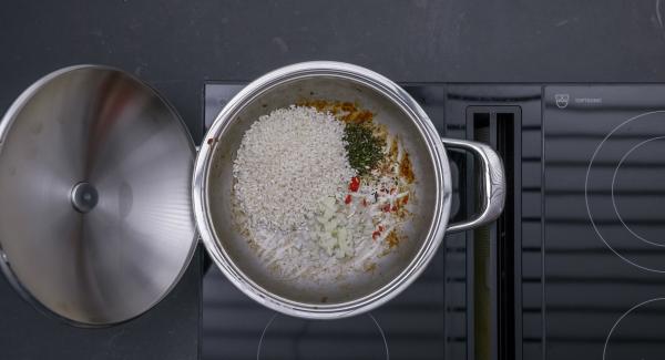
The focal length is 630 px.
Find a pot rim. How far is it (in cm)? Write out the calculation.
Location: (433, 156)
Opposite edges: (238, 287), (407, 94)
Apparent span = sqrt((407 - 238)**2 + (287 - 94)**2) = 257 px
Physical span ~ 25.3 cm
Depth = focal length * physical span / apparent span = 630 * 25.3 / 257 = 62.0 cm
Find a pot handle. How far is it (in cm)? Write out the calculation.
Location: (488, 183)
Opposite edges: (480, 143), (486, 223)
Apparent span = sqrt((486 - 480)**2 + (223 - 143)**2) = 80 px
Physical span ~ 7.9 cm
Depth = focal length * physical span / apparent span = 630 * 7.9 / 80 = 62.2 cm
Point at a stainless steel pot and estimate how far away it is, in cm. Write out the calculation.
Location: (387, 114)
Opposite edges: (194, 196), (502, 178)
Apparent span = sqrt((502 - 194)**2 + (196 - 178)**2) = 309 px
Physical span ~ 31.6 cm
Depth = focal length * physical span / apparent span = 630 * 31.6 / 309 = 64.4 cm
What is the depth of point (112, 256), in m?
0.669
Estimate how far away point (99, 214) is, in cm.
65.9
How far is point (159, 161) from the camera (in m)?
0.680
